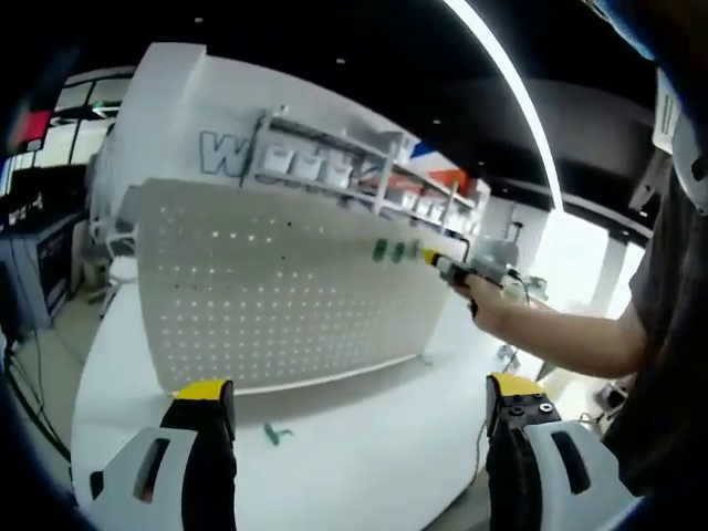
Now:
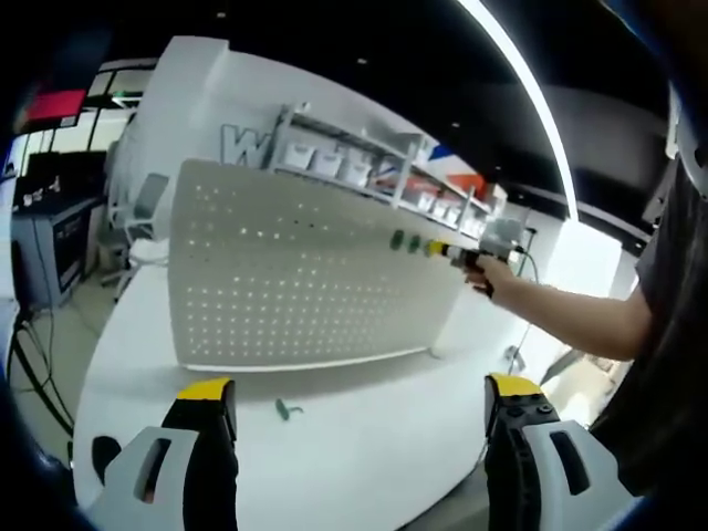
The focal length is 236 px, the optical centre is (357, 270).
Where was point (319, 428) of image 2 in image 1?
[311, 450]
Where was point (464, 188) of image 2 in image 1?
[446, 184]
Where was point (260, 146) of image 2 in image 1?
[239, 152]
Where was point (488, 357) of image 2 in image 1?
[480, 359]
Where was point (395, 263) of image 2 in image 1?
[379, 274]
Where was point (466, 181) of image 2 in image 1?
[448, 177]
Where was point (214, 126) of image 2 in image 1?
[192, 134]
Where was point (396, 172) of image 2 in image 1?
[378, 171]
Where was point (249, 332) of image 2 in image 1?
[230, 355]
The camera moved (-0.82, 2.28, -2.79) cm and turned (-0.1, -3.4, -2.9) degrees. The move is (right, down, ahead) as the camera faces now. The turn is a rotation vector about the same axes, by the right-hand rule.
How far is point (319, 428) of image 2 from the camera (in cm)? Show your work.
In image 1: (311, 450)
Lens distortion: too large to triangulate
Depth by eye: about 33.8 cm
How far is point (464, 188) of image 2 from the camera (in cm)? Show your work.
In image 1: (446, 184)
Lens distortion: too large to triangulate
Depth by eye: about 407.0 cm
